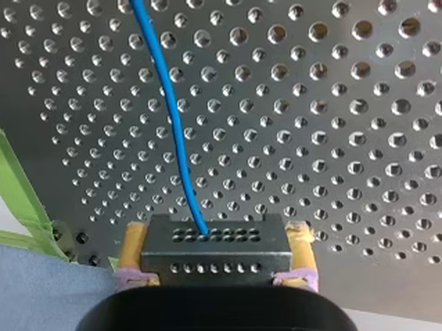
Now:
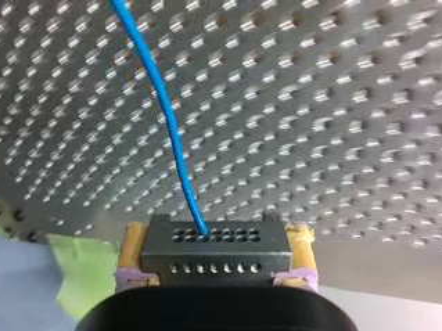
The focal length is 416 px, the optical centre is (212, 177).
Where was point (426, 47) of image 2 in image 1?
out of view
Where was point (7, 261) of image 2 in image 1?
[62, 284]
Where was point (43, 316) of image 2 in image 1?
out of view
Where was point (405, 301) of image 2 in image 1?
out of view
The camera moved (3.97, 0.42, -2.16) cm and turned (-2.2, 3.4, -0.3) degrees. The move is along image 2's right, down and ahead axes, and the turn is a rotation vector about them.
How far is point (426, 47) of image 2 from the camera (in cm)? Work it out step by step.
In image 1: out of view, so can't triangulate
Depth ≈ 20.1 cm
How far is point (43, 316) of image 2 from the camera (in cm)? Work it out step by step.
In image 1: out of view, so can't triangulate
Depth ≈ 52.4 cm
